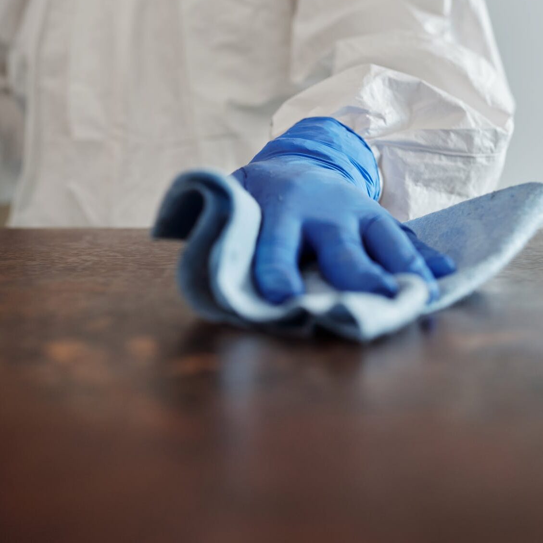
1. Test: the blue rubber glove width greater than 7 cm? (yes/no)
yes
